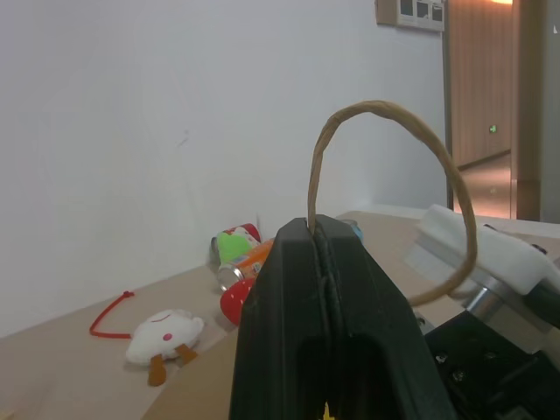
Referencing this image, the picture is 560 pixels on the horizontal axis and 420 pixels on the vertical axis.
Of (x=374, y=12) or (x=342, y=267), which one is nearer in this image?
(x=342, y=267)

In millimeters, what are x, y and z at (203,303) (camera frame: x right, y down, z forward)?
(-121, 150, 543)

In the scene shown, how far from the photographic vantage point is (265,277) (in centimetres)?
7.1

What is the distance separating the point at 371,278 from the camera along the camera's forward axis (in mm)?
66

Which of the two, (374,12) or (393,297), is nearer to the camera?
(393,297)

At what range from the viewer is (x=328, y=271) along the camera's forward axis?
0.068 meters

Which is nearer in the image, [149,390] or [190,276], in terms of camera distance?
[149,390]

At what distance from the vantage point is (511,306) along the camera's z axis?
12.8 cm

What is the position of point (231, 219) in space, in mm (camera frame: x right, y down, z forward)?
(-105, 24, 744)

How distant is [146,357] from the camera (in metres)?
0.393

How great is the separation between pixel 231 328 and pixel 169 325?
85mm

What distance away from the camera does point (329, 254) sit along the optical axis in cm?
7.2

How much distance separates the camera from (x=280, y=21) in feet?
2.566

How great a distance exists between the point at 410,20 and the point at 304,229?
1032mm

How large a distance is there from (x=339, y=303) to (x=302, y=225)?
0.102ft

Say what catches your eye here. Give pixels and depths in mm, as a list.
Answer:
- white plush (167,331): 406 mm

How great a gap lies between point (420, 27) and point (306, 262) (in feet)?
3.554

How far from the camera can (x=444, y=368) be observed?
0.145m
